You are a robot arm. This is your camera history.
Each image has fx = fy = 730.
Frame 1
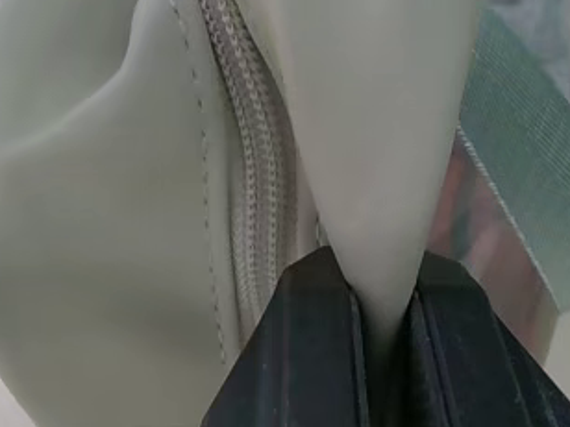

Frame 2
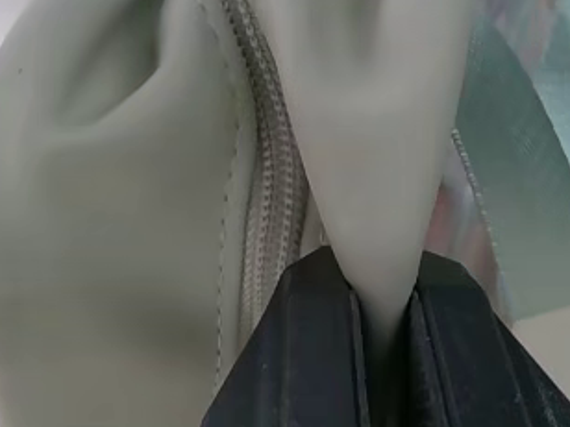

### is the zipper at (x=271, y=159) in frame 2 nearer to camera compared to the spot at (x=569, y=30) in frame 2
yes

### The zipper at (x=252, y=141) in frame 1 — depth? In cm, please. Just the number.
9.6

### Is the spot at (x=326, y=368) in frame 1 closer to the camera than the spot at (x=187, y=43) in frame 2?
yes

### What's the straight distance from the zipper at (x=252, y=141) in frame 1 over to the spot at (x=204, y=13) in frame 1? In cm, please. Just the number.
1.8

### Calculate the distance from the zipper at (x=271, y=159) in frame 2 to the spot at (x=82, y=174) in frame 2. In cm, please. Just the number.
2.5

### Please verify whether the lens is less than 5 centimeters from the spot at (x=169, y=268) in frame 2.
no

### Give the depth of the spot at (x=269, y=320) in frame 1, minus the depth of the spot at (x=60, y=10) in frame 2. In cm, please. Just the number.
-2.5

